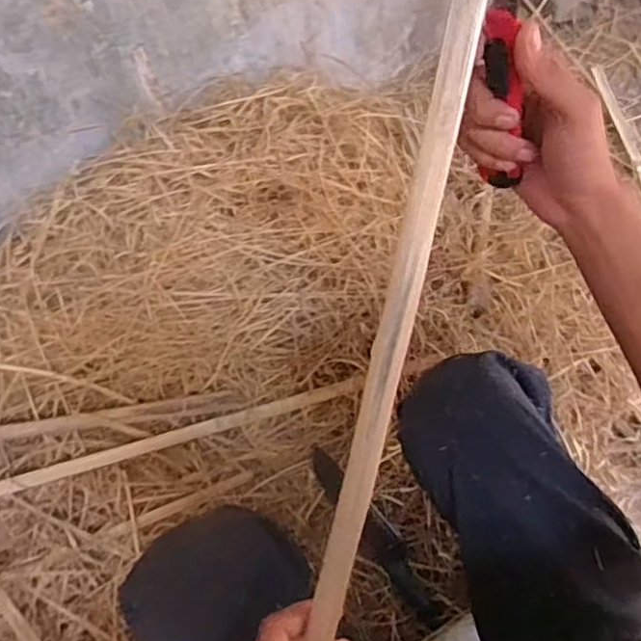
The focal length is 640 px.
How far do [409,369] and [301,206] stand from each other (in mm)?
296

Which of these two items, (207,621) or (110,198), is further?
(110,198)

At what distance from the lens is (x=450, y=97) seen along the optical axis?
0.336 m

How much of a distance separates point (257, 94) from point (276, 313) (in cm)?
33.7

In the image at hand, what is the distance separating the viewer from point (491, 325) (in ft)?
3.100

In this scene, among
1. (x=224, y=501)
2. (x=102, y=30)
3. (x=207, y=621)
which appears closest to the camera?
(x=207, y=621)

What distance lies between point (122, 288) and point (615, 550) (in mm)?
716

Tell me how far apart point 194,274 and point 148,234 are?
8.5 centimetres

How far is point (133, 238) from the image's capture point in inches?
36.97

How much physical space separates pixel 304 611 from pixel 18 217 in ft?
2.444

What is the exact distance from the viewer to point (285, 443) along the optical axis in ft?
3.005

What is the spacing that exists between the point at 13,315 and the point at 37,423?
0.501 feet

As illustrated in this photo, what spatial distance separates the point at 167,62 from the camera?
3.018 ft

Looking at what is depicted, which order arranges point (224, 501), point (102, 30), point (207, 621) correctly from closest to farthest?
point (207, 621), point (102, 30), point (224, 501)

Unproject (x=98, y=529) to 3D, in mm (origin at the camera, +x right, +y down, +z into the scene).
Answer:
(-291, 276, 896)

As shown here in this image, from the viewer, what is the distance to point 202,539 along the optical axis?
18.77 inches

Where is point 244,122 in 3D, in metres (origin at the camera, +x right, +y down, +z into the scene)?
(-0.114, -0.303, 0.973)

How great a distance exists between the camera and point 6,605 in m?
0.839

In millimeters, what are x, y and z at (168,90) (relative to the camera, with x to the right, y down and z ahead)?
(-223, -343, 952)

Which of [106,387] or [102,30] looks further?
[106,387]

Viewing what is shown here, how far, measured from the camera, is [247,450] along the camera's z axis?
0.905m

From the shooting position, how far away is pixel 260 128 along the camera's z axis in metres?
0.980
